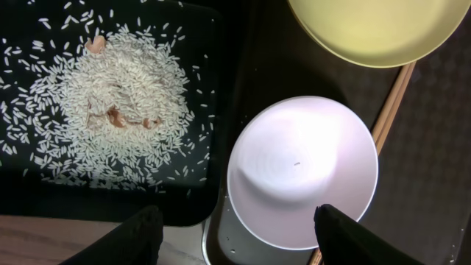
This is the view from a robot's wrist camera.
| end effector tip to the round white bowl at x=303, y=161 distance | 145mm |
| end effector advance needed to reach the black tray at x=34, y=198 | 72mm |
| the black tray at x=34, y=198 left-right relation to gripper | left |
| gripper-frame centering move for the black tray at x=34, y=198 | left: 158mm, down: 55mm |
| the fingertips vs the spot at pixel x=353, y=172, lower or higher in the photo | lower |
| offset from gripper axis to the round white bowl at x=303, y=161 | right: 63mm, down: 51mm |
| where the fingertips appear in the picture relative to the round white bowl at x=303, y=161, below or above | below |
